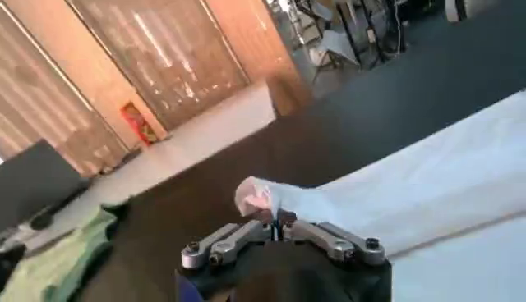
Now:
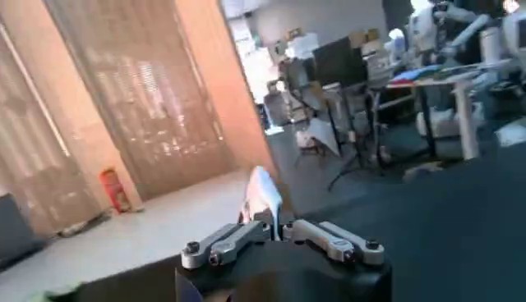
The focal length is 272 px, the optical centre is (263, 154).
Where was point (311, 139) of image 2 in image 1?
[327, 53]
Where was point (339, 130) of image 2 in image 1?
[355, 40]
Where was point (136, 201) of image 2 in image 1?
[161, 131]
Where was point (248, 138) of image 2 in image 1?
[260, 41]
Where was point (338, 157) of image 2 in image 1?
[357, 66]
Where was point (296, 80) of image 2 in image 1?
out of view
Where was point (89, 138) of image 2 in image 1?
[100, 78]
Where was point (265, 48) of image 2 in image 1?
out of view
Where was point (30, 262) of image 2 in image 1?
[83, 196]
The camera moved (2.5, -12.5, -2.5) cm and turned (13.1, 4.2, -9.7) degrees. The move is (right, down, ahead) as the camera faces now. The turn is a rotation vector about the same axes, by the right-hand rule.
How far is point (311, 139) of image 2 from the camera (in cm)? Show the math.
Match in image 1: (327, 53)
Lens distortion: small
With the camera's turn undone = (327, 53) rotated by (-13.1, -4.2, 9.7) degrees = (314, 130)
Disparity in y = 130 - 139 = -9 px, too small to triangulate
Estimated depth ≈ 364.7 cm
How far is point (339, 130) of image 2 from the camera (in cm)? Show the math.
Match in image 1: (355, 40)
Lens distortion: small
With the camera's turn undone = (355, 40) rotated by (-13.1, -4.2, 9.7) degrees = (340, 123)
Disparity in y = 123 - 130 = -7 px, too small to triangulate
Estimated depth ≈ 359.8 cm
